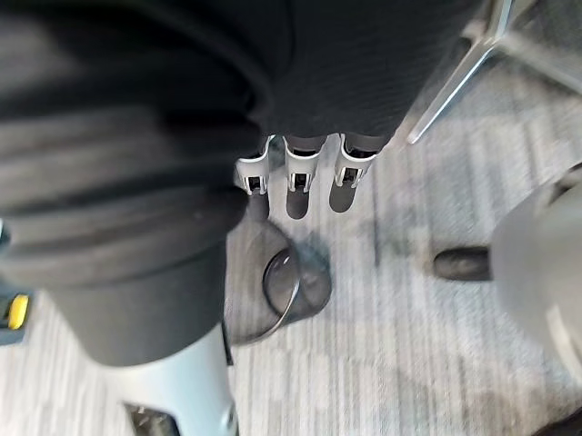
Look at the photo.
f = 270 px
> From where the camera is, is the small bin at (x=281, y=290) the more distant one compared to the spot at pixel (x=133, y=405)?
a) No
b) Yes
b) Yes
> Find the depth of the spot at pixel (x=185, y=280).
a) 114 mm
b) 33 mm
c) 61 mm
c) 61 mm
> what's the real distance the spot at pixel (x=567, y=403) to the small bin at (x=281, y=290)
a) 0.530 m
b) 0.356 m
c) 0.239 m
a) 0.530 m
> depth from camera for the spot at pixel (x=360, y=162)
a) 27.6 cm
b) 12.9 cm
b) 12.9 cm
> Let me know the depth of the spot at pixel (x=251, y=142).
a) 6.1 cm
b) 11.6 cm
a) 6.1 cm
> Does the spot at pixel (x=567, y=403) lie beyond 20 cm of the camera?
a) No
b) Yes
b) Yes
